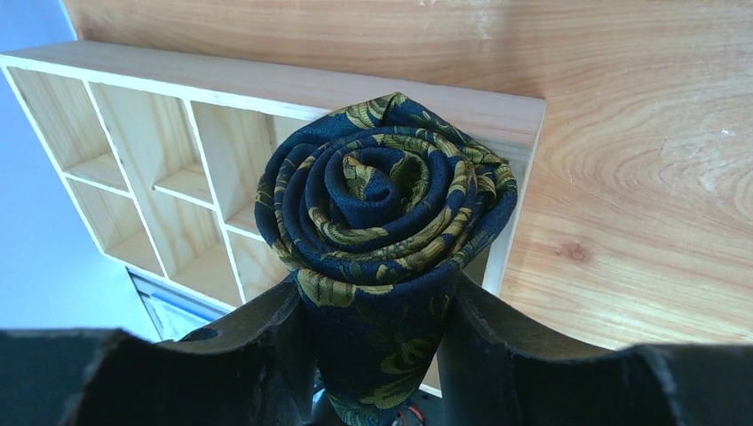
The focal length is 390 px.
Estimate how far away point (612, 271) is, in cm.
19.3
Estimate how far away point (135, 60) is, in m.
0.215
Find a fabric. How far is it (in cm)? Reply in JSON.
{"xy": [388, 194], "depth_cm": 9.6}
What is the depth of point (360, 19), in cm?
18.0
